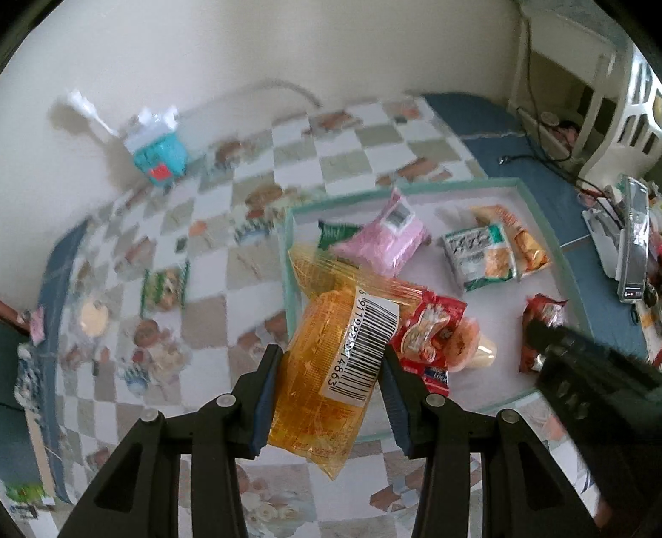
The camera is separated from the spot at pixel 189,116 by 37.9 centimetres.
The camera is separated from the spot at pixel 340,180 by 32.8 centimetres.
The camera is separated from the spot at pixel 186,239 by 32.8 centimetres.
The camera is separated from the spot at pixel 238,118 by 41.9 centimetres.
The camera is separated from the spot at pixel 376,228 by 22.1 centimetres.
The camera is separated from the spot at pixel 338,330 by 10.0 centimetres.
